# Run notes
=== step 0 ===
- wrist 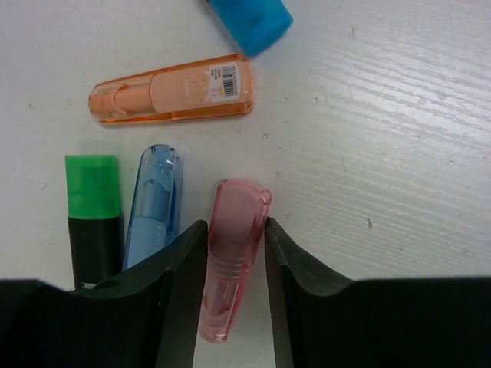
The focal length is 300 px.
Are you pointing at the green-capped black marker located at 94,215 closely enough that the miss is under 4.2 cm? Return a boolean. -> False
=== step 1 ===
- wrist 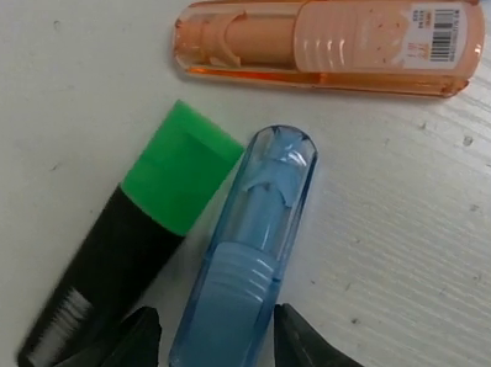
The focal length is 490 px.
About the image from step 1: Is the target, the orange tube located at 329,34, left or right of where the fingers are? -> The side of the gripper that the orange tube located at 329,34 is on is the right.
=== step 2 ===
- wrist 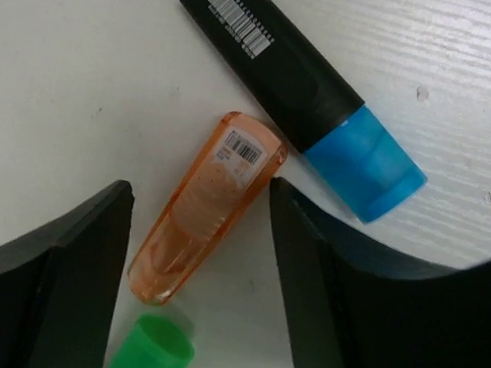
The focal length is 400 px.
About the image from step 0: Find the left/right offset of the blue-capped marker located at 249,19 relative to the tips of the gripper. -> The horizontal offset in the image from the tool tip to the blue-capped marker located at 249,19 is 0.7 cm right.
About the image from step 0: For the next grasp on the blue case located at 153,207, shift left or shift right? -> To grasp the blue case located at 153,207, the jaws have to slide left.
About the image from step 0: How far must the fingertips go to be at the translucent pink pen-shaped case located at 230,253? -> Straight-line range from the fingertips to the translucent pink pen-shaped case located at 230,253: 1.4 cm.
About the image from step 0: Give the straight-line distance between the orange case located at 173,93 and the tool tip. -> Distance from the fingertips to the orange case located at 173,93: 6.9 cm.
